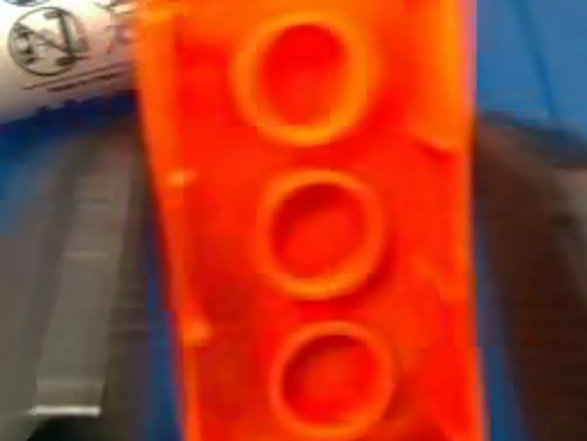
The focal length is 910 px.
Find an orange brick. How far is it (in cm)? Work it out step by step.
Location: (303, 42)
Endpoints: (166, 244), (469, 213)
Size in pixels = √((469 - 166)² + (244 - 213)²) = 305 px
Physical size ≈ 3.1 cm
Distance from the camera = focal length · physical size / size in pixels = 910 · 3.1 / 305 = 9.2 cm
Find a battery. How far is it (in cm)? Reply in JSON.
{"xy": [28, 53], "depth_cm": 11.8}
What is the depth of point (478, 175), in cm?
9.1
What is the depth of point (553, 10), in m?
0.137
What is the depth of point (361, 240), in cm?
9.4
